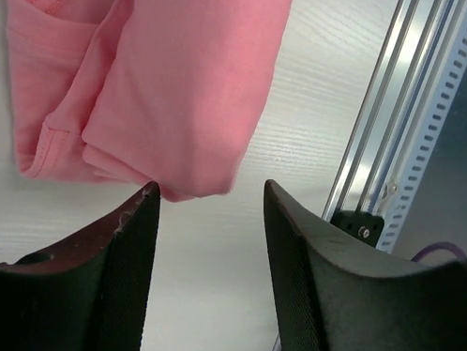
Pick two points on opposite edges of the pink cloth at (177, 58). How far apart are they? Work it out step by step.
Physical span ≈ 12.7 cm
Opposite edges: (9, 58), (275, 58)
Apparent span = 275 - 9 = 266 px
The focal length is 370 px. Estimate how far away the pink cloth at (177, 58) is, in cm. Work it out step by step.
Distance from the camera = focal length * physical span / apparent span = 370 * 12.7 / 266 = 17.7 cm
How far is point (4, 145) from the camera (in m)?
0.187
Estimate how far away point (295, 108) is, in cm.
27.7
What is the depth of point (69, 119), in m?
0.192
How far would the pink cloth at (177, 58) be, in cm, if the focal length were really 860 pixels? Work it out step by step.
Distance from the camera = focal length * physical span / apparent span = 860 * 12.7 / 266 = 41.1 cm
